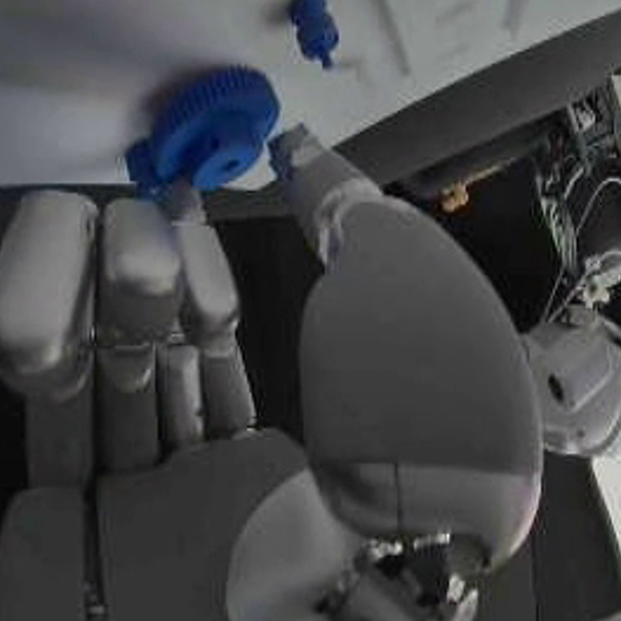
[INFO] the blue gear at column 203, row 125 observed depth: 110 millimetres
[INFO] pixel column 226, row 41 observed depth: 90 millimetres
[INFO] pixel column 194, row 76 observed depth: 100 millimetres
